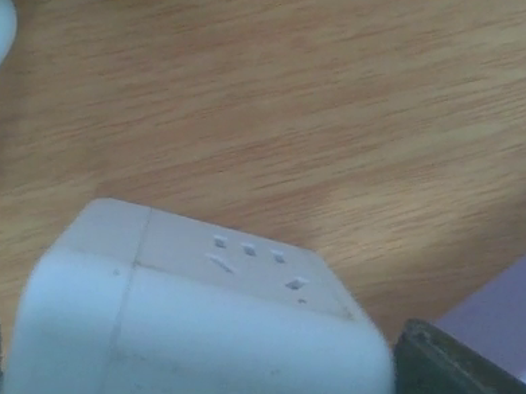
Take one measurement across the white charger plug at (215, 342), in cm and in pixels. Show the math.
True size ~ 5.5 cm
Endpoints: (11, 342), (385, 342)
Apparent size = 385 - 11 = 374 px
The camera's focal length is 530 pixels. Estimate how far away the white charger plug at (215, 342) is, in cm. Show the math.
Distance from the camera = focal length * true size / apparent size = 530 * 5.5 / 374 = 7.8 cm
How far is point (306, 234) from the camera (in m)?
0.131
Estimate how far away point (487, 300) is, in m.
0.128
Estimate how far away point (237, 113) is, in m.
0.127
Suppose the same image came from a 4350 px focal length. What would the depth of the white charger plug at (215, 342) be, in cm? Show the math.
Distance from the camera = focal length * true size / apparent size = 4350 * 5.5 / 374 = 64.0 cm
